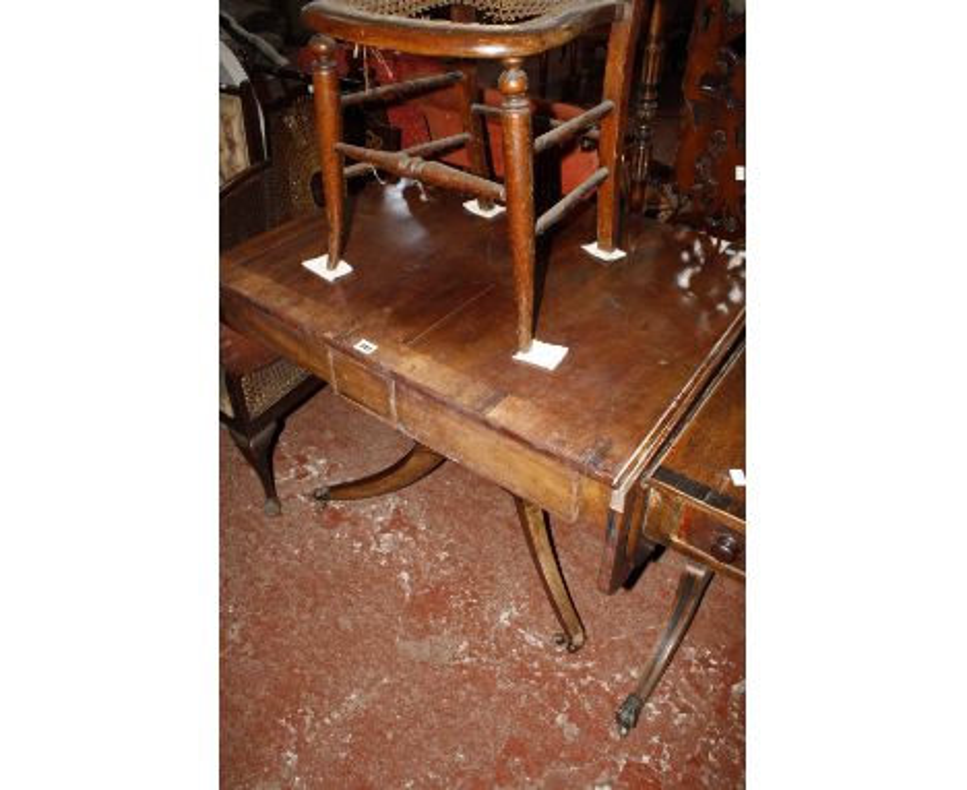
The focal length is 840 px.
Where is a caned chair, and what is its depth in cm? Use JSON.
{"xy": [240, 220], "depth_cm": 171.8}
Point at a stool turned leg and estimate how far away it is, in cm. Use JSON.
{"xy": [519, 191], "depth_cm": 112.7}
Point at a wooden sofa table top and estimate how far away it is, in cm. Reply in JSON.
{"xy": [474, 336], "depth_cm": 124.8}
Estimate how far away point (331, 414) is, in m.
2.14
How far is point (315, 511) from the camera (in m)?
1.84
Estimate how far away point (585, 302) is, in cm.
132.4
